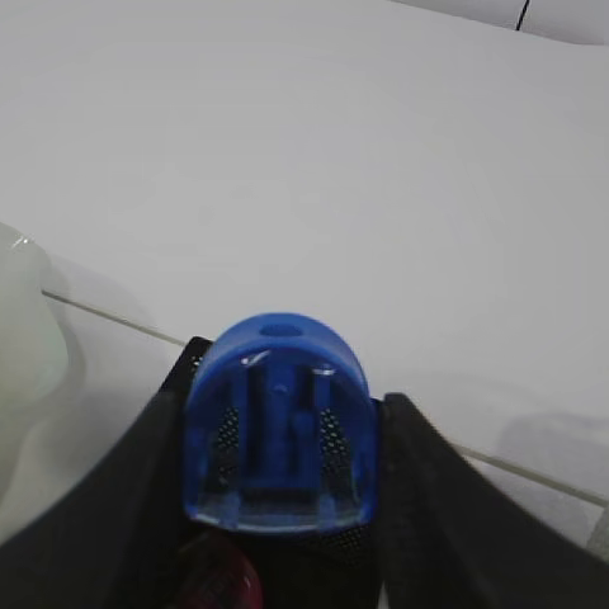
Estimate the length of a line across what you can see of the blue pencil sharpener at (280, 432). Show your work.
Actual span ≈ 3.9 cm
Edge pixels: (278, 533), (284, 314)
Span in the image = sqrt((284 - 278)^2 + (533 - 314)^2) = 219 px
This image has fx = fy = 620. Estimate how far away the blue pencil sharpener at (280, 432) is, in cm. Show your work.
Distance from the camera = focal length * actual span / span in the image = 620 * 3.9 / 219 = 11.0 cm
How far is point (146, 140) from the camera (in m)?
0.472
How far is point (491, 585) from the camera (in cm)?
6.2
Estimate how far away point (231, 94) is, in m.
0.537
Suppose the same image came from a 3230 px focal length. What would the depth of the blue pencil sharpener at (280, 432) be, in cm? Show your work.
Distance from the camera = focal length * actual span / span in the image = 3230 * 3.9 / 219 = 57.5 cm
